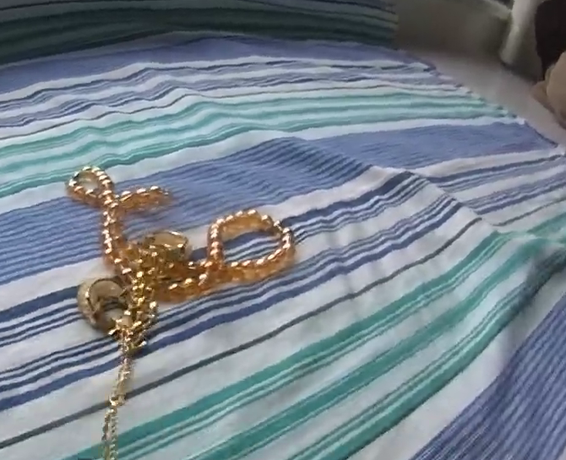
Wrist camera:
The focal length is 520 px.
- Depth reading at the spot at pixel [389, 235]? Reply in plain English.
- Maybe 0.302m.
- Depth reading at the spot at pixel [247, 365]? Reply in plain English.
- Maybe 0.199m.
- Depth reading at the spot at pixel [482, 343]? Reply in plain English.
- Maybe 0.249m.
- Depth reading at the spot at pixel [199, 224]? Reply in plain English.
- Maybe 0.260m.
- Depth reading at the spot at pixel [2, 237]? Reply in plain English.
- Maybe 0.217m.
